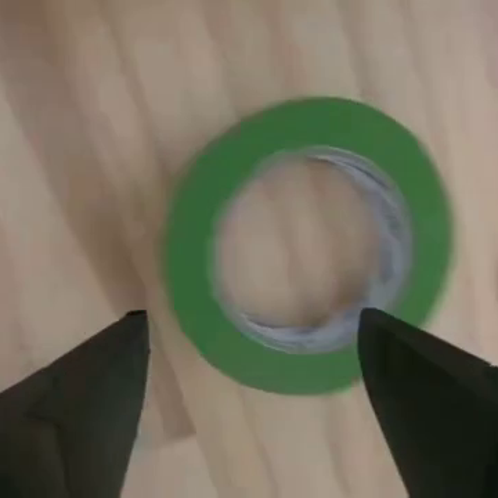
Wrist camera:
Q: move needed by the fingertips to reach the green tape roll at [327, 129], gripper frame
Measure in centimeters. Answer in JSON. Positive means right and up and forward.
A: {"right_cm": 3.1, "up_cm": 4.0, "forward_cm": 7.6}
